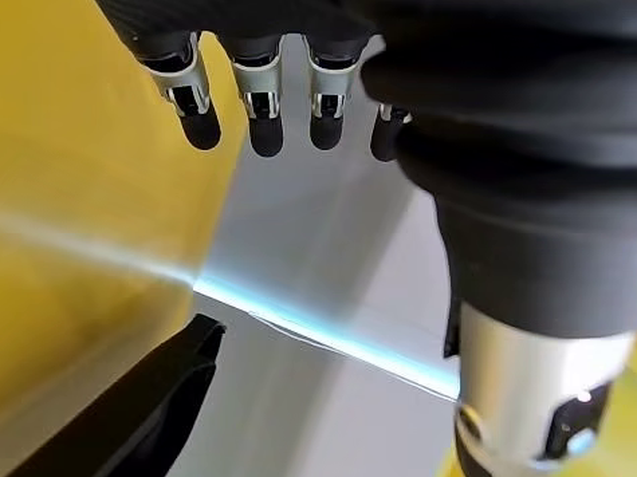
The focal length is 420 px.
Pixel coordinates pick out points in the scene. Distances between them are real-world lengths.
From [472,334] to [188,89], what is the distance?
118 mm

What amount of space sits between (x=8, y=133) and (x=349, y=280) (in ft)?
2.161

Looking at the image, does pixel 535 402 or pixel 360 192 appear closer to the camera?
pixel 535 402

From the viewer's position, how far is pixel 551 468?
0.245ft

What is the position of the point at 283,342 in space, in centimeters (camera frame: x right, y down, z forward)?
(-6.9, 20.2, 81.2)

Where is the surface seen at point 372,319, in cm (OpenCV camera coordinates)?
(9.9, 15.3, 79.9)

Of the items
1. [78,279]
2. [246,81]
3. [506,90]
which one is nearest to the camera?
[506,90]

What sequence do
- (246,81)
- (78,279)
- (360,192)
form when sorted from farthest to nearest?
(360,192)
(78,279)
(246,81)

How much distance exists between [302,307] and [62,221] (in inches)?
24.57

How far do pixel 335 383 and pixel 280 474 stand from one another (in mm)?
240

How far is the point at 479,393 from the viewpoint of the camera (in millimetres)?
74

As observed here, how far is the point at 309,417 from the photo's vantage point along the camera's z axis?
849mm

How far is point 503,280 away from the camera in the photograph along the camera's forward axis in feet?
0.205

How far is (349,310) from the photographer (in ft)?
2.610

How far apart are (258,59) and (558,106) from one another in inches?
4.39

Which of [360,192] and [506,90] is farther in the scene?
[360,192]

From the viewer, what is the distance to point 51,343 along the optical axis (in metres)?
0.216

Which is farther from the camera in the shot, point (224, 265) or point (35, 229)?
point (224, 265)

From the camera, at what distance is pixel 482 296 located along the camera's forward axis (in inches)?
2.64

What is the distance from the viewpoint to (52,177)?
0.182m

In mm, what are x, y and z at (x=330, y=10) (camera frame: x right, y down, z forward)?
(2, -39, 72)

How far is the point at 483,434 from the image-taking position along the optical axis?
0.249 feet
